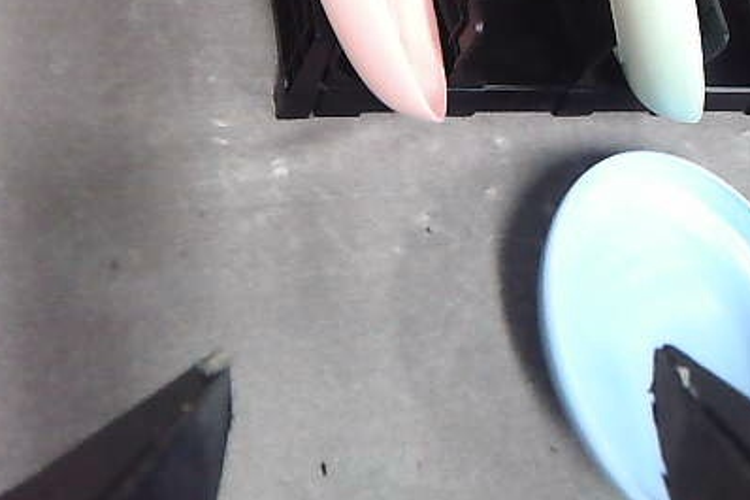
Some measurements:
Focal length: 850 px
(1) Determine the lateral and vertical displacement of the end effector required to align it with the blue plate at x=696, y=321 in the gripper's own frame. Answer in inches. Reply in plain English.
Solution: You'd move 5.3 inches to the right and 6.5 inches down.
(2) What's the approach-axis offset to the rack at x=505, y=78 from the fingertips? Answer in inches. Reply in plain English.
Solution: The rack at x=505, y=78: 13.4 inches.
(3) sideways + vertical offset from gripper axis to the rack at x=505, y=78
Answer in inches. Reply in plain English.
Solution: To line the gripper up with the rack at x=505, y=78 in its own frame, it should move 1.3 inches to the right and 1.7 inches down.
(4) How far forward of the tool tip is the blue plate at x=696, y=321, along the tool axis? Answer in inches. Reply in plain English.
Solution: That'd be 11.7 inches.
